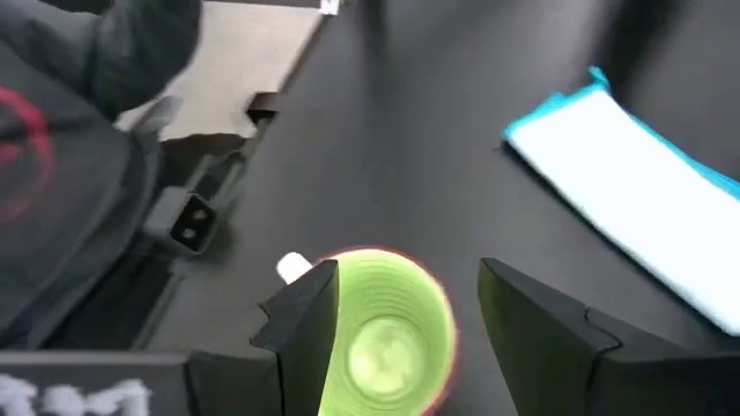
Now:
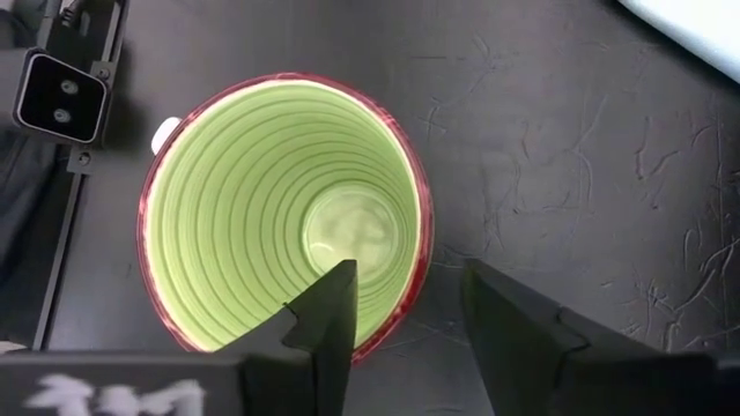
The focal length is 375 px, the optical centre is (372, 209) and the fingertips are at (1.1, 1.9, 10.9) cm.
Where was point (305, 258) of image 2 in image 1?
[349, 373]
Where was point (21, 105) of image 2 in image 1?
[173, 225]
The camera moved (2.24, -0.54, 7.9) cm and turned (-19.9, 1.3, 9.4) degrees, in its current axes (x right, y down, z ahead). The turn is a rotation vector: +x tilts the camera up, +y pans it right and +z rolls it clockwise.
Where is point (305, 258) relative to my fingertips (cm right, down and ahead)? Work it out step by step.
Same point in image 1: (349, 373)
Lens distortion: small
Corrected for the turn = (349, 373) rotated by (19.9, -1.3, -9.4) degrees = (357, 236)
Parallax in x = 357 - 305 = 52 px
Pixels from centre = 357 - 372 = -15 px
Depth = (focal length * move right - pixels from centre * move ahead) / parallax = (375 * 2.24 - (-15) * 7.9) / 52 = (840 - (-118.5)) / 52 = 958.5 / 52 = 18.4 cm
Right of the camera = (x - centre x) * depth / focal length = (305 - 372) * 18.4 / 375 = -3.3 cm
Down from the camera = (y - centre y) * depth / focal length = (258 - 209) * 18.4 / 375 = 2.4 cm
From the fingertips = (right, down, depth) - fingertips = (-3.3, 2.4, 18.4) - (1.1, 1.9, 10.9) = (-4.4, 0.5, 7.5) cm
Between the fingers? no
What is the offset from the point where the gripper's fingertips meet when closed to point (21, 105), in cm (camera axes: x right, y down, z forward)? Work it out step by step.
Same point in image 1: (173, 225)
Lens distortion: small
Corrected for the turn = (173, 225) rotated by (19.9, -1.3, -9.4) degrees = (150, 127)
Parallax in x = 150 - 21 = 129 px
Pixels from centre = 150 - 372 = -222 px
Depth = (focal length * move right - pixels from centre * move ahead) / parallax = (375 * 2.24 - (-222) * 7.9) / 129 = (840 - (-1753.8)) / 129 = 2593.8 / 129 = 20.1 cm
Right of the camera ~ -19.0 cm
Down from the camera ~ -5.6 cm
From the fingertips = (right, down, depth) - fingertips = (-19.0, -5.6, 20.1) - (1.1, 1.9, 10.9) = (-20.1, -7.5, 9.2) cm
Between the fingers? no
